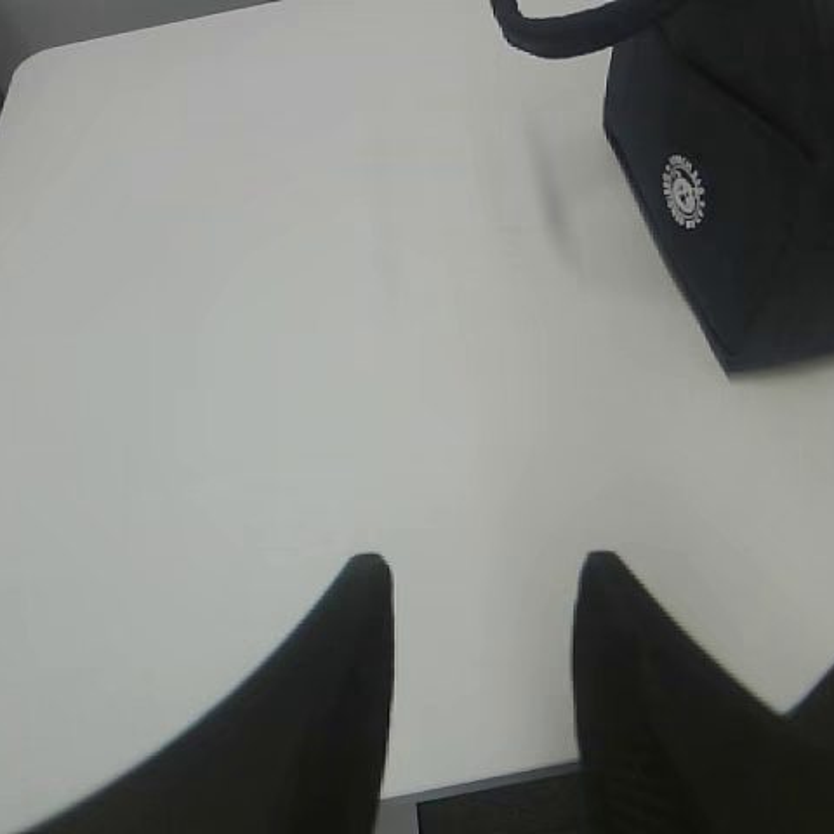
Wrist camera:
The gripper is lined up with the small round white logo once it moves 0.097 meters right and 0.019 meters up.
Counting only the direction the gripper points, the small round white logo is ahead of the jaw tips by 0.307 meters.
